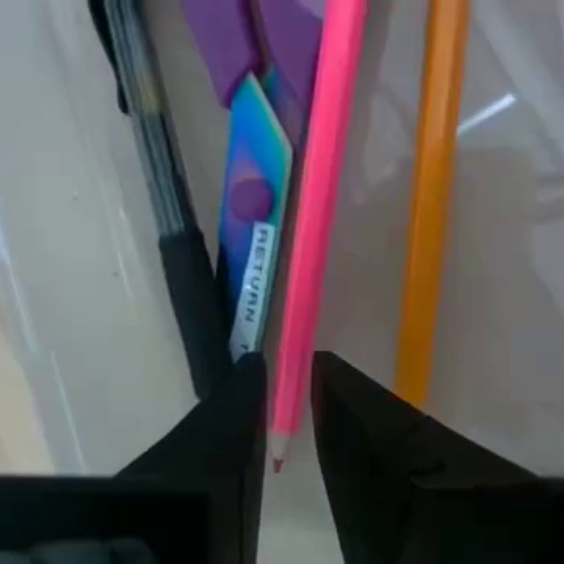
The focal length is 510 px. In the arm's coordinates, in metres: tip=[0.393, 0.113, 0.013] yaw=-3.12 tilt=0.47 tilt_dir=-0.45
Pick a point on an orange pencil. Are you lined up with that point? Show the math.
Orange pencil: pixel (434, 155)
Where the gripper would land: (291, 366)
Gap right in the picture ≈ 0.027 m
Gap up in the picture ≈ 0.045 m
Picture right, in the arm's axes = (cos(yaw), sin(yaw)) = (cos(-3.12), sin(-3.12)) = (-1.000, -0.022)
Picture up, in the arm's axes = (-sin(yaw), cos(yaw)) = (0.022, -1.000)
Move = gap right × picture right + gap up × picture up = 0.027 × (-1.000, -0.022) + 0.045 × (0.022, -1.000) = (-0.026, -0.046) m
Goal = tip + move = (0.393, 0.113) + (-0.026, -0.046) = (0.367, 0.067) m
Distance to move = √((-0.026)² + (-0.046)²) = 0.053 m
Lined up (within 0.02 m)? 0.053 ≥ 0.02, so no
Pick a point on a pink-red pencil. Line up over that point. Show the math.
Pink-red pencil: pixel (334, 39)
Where the gripper would land: (291, 366)
Gap right in the picture ≈ 0.007 m
Gap up in the picture ≈ 0.067 m
Picture right, in the arm's axes = (cos(yaw), sin(yaw)) = (cos(-3.12), sin(-3.12)) = (-1.000, -0.022)
Picture up, in the arm's axes = (-sin(yaw), cos(yaw)) = (0.022, -1.000)
Move = gap right × picture right + gap up × picture up = 0.007 × (-1.000, -0.022) + 0.067 × (0.022, -1.000) = (-0.006, -0.067) m
Goal = tip + move = (0.393, 0.113) + (-0.006, -0.067) = (0.387, 0.046) m
Distance to move = √((-0.006)² + (-0.067)²) = 0.067 m
Lined up to begin with (within 0.02 m)? 0.067 ≥ 0.02, so no
